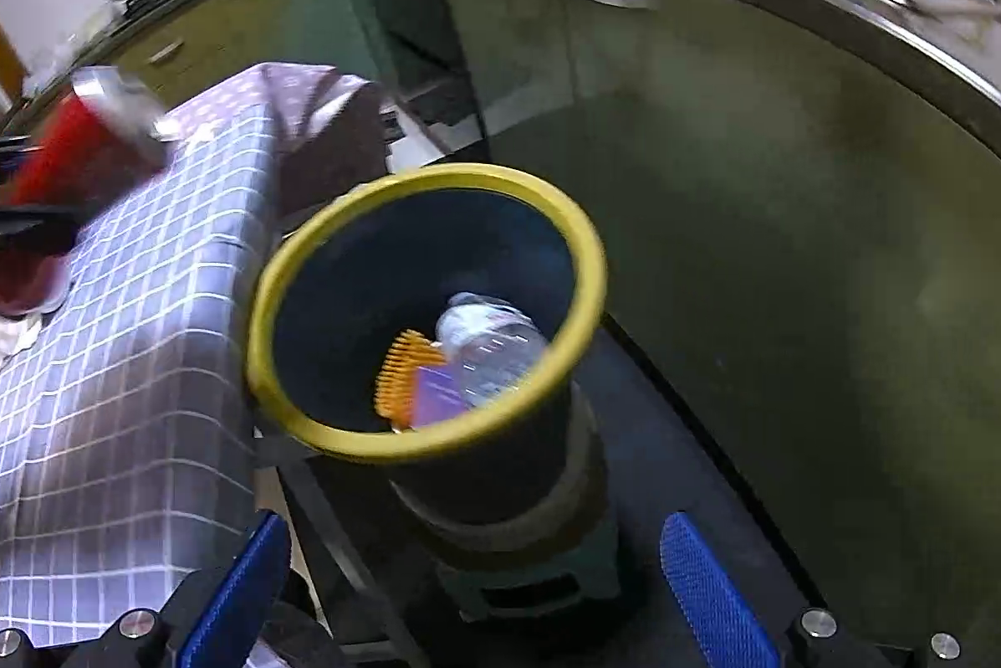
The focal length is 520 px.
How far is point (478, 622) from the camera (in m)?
0.79
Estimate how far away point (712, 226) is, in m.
0.50
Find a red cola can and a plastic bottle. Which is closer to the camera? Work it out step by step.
Red cola can: pixel (107, 137), depth: about 13.6 cm
Plastic bottle: pixel (488, 341), depth: about 31.4 cm
Comparison: 13.6 < 31.4
Closer to the camera: red cola can
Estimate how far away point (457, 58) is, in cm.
89.9
